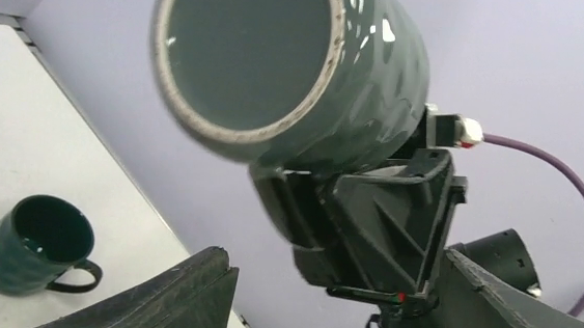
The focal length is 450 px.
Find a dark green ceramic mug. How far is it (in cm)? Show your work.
Location: (12, 257)
Edge pixels: (35, 195), (38, 291)
Size in pixels = √((38 - 35)² + (291 - 195)²) = 96 px
Physical size ≈ 10.7 cm
Distance = focal length × physical size / size in pixels = 450 × 10.7 / 96 = 50.2 cm
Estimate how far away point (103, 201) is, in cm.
68.3
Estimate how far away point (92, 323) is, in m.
0.083
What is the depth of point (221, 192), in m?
0.805
